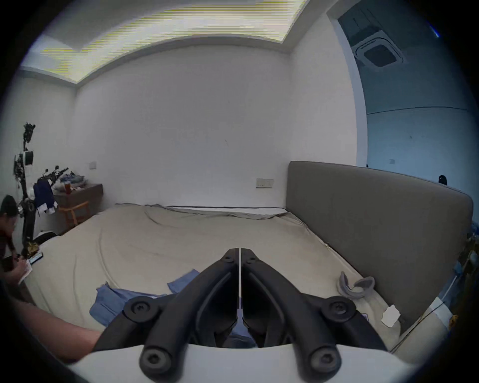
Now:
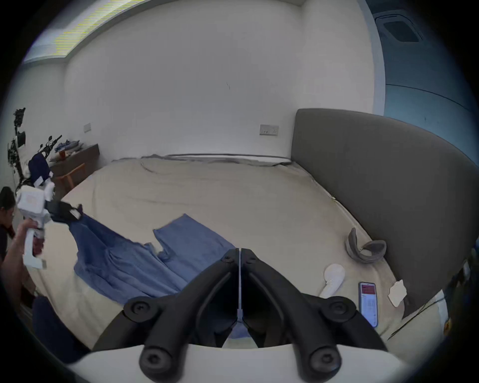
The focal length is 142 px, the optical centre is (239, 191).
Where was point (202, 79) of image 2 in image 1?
[203, 136]
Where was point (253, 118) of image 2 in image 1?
[250, 173]
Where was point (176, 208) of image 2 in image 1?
[184, 262]
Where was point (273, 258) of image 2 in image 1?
hidden
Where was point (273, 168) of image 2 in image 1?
[270, 221]
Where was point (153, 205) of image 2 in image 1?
[162, 258]
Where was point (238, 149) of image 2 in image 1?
[236, 202]
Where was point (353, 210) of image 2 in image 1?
[344, 253]
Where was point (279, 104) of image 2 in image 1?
[273, 158]
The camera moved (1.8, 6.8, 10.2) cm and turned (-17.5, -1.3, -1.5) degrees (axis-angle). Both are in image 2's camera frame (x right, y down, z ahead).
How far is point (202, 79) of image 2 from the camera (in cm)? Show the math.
Match in image 1: (203, 136)
Lens distortion: too large to triangulate
Depth by eye ≈ 90.7 cm
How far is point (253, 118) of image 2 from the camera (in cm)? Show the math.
Match in image 1: (250, 173)
Lens distortion: too large to triangulate
Depth by eye ≈ 112.6 cm
